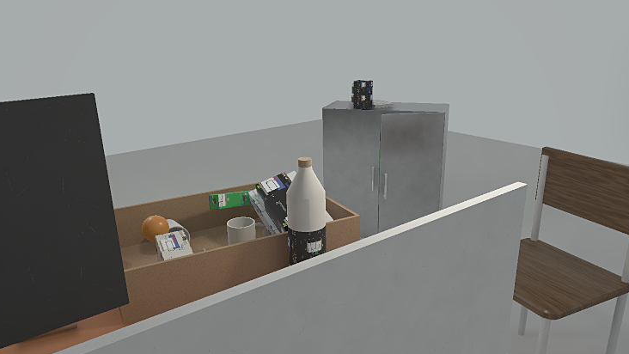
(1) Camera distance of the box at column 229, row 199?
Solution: 133.8 cm
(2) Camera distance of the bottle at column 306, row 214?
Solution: 105.0 cm
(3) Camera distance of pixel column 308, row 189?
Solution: 104.4 cm
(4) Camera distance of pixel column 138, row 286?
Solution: 99.8 cm
